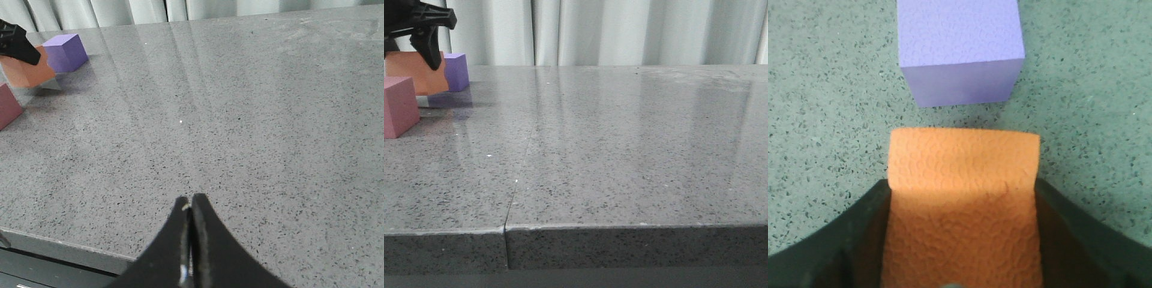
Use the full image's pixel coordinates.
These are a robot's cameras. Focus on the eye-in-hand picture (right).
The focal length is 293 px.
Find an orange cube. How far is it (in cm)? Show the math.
Position in the image: (963, 180)
Edge pixels: (890, 207), (1035, 207)
Span in the image = 1035 - 890 = 145 px
Real span ~ 5.1 cm
Depth = focal length * real span / span in the image = 293 * 5.1 / 145 = 10.3 cm
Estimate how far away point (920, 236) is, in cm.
10.1
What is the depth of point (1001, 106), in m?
0.196
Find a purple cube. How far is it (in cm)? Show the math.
Position in the image: (956, 51)
Edge pixels: (899, 54), (1024, 49)
Span in the image = sqrt((1024 - 899)**2 + (54 - 49)**2) = 125 px
Real span ~ 6.0 cm
Depth = focal length * real span / span in the image = 293 * 6.0 / 125 = 14.1 cm
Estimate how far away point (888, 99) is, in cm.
20.0
